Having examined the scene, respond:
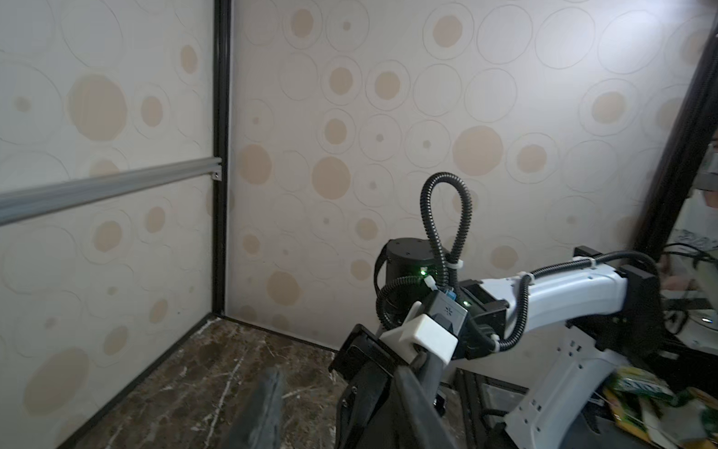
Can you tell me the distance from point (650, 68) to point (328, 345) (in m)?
0.95

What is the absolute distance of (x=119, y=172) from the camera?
1.820 ft

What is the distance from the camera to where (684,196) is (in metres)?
0.65

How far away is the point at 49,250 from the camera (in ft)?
1.52

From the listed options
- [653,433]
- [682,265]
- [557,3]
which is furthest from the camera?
[653,433]

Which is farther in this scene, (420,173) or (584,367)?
(420,173)

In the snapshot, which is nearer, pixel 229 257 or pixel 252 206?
pixel 252 206

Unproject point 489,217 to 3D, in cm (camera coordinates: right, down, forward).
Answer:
(30.4, -1.8, 75.6)

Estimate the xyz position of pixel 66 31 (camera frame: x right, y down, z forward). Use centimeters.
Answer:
(-44.7, -27.5, 42.0)

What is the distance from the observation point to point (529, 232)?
74.9 cm

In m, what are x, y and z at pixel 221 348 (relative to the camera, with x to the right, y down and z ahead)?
(-0.360, 0.301, 0.786)

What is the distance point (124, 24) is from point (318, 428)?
2.655 ft

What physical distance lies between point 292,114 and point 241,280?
0.50 m

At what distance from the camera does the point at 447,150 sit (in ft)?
2.40

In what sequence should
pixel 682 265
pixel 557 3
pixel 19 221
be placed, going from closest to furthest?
pixel 19 221 → pixel 557 3 → pixel 682 265

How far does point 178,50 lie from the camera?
0.64 meters

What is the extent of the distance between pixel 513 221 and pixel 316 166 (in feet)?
1.61

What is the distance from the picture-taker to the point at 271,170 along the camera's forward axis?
82.3 cm

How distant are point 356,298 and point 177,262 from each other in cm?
48.5

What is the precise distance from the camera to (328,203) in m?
0.82

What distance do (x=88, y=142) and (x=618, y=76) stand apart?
99.8 centimetres

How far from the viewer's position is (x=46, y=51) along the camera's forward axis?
0.40 metres

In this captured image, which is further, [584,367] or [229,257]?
[229,257]
